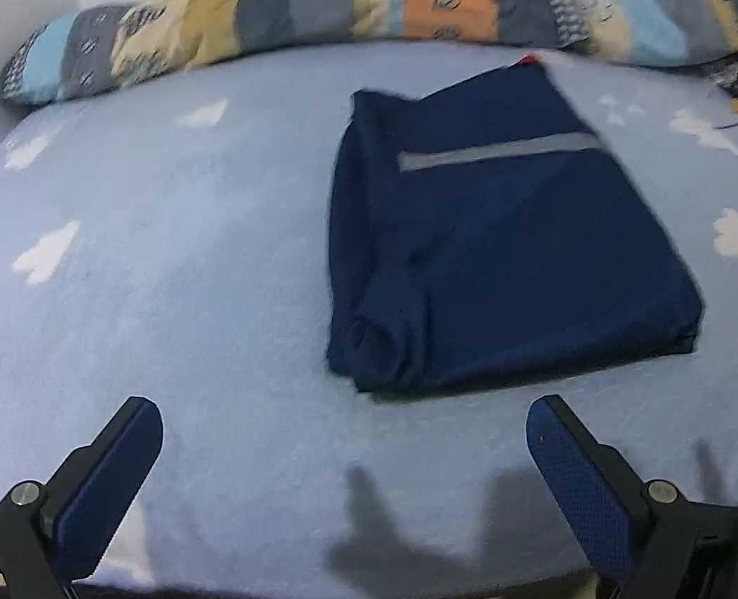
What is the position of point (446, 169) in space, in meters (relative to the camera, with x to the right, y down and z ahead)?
(0.059, -0.096, 0.309)

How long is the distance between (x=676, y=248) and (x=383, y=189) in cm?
26.3

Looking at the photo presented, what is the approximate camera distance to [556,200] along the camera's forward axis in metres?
0.288

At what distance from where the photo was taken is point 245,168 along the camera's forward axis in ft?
1.377

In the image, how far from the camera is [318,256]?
0.327 m

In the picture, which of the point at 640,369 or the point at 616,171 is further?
the point at 616,171

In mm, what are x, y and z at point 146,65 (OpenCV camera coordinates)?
(-419, -442, 655)

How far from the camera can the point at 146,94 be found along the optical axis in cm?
63.0

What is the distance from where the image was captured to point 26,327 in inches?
11.63

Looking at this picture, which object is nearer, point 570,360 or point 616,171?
point 570,360

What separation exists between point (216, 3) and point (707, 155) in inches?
32.75

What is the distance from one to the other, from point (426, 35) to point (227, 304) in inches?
24.84

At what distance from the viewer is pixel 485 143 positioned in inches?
12.98

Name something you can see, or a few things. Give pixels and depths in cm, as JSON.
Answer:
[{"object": "light blue bed", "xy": [155, 272], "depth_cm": 32.8}, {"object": "navy blue garment", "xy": [499, 251], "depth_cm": 27.4}]

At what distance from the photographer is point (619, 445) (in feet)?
0.722

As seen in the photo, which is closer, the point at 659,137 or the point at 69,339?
the point at 69,339

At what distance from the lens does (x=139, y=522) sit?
203mm

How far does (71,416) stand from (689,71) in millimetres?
1104
